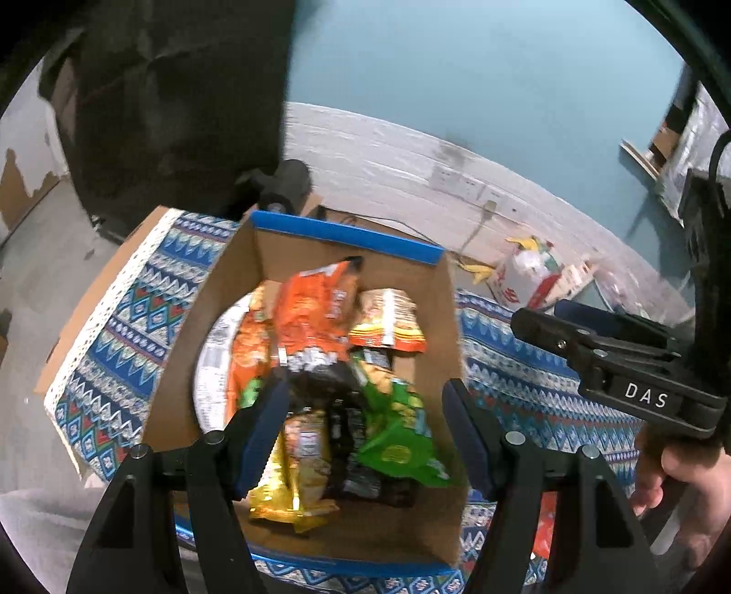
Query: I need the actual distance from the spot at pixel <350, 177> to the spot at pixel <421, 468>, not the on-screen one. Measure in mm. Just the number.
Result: 897
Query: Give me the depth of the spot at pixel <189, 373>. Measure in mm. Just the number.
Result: 202
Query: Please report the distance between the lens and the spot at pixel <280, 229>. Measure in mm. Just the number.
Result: 298
